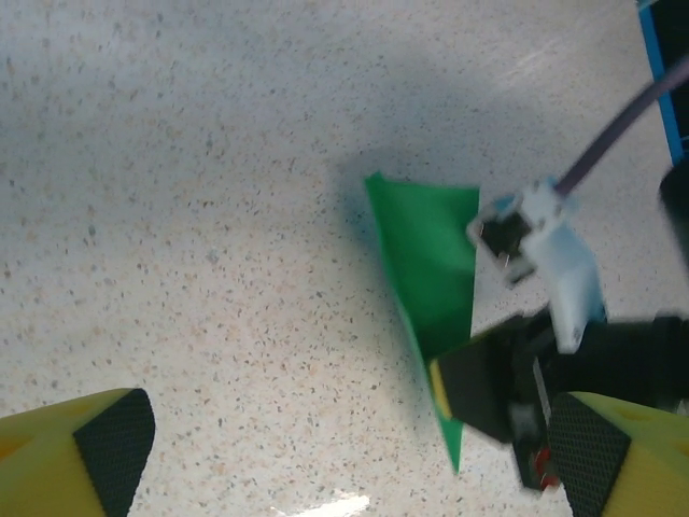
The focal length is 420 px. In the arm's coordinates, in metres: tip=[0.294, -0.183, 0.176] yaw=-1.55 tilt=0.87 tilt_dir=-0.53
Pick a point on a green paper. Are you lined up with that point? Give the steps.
Green paper: at (429, 253)
Going straight down, the gripper lands at: (196, 379)
Offset right in the picture ≈ 0.122 m
Offset up in the picture ≈ 0.075 m
Picture right, in the arm's axes = (cos(yaw), sin(yaw)) = (cos(-1.55), sin(-1.55)) = (0.021, -1.000)
Picture up, in the arm's axes = (-sin(yaw), cos(yaw)) = (1.000, 0.021)
Move = offset right × picture right + offset up × picture up = 0.122 × (0.021, -1.000) + 0.075 × (1.000, 0.021) = (0.078, -0.120) m
Goal = tip + move = (0.294, -0.183) + (0.078, -0.120) = (0.372, -0.303) m
Length of the move = √(0.078² + (-0.120)²) = 0.143 m
Lined up (within 0.02 m)? 0.143 ≥ 0.02, so no
